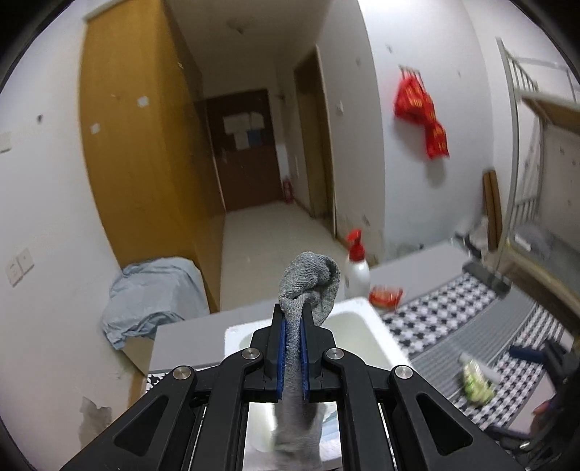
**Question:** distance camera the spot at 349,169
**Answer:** 1.72 m

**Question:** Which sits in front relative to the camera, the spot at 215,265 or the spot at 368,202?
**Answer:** The spot at 368,202

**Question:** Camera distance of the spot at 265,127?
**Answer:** 3.29 m

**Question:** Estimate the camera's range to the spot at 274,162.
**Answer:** 3.60 m

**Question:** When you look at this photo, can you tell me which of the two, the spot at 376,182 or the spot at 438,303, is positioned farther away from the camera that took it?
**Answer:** The spot at 376,182

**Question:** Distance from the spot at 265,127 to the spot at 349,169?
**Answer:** 2.28 m

